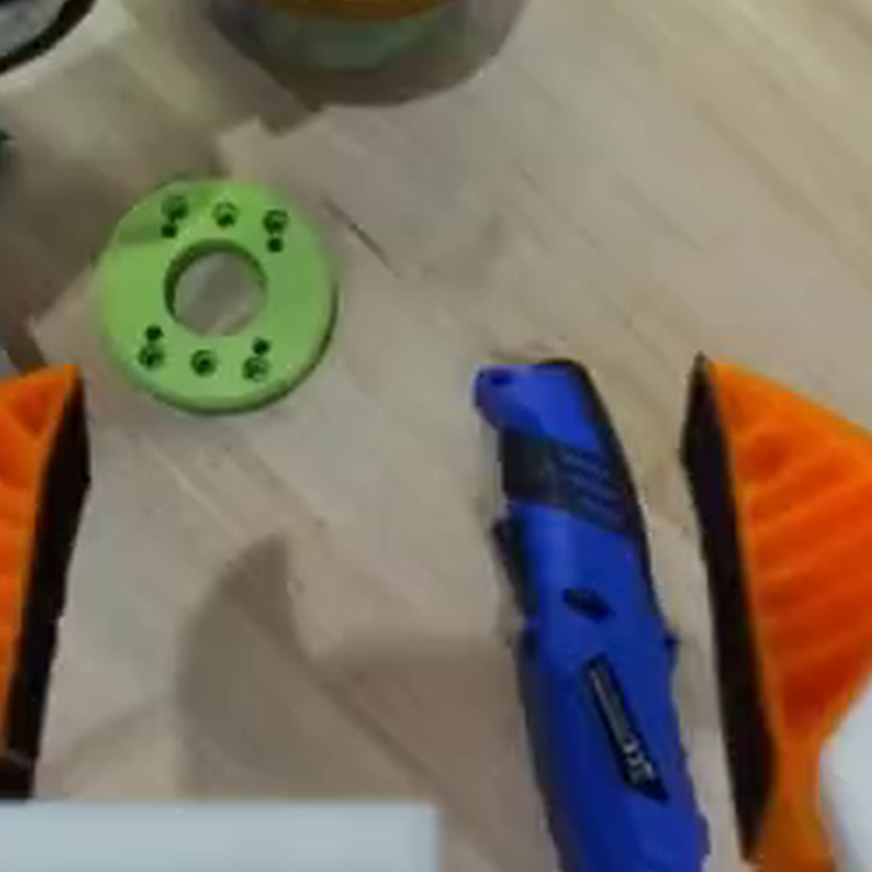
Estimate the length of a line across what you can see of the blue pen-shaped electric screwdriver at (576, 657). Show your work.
Physical span ≈ 5.8 cm
Edge pixels: (520, 667), (679, 641)
Span in the image = √((679 - 520)² + (667 - 641)²) = 161 px
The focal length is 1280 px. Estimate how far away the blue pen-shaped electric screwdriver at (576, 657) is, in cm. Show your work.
Distance from the camera = focal length × physical span / span in the image = 1280 × 5.8 / 161 = 46.1 cm
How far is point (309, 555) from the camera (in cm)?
48.0
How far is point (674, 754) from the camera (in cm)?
43.8
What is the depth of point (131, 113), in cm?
51.1
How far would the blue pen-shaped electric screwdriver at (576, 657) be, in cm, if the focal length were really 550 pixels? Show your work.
Distance from the camera = focal length × physical span / span in the image = 550 × 5.8 / 161 = 19.8 cm
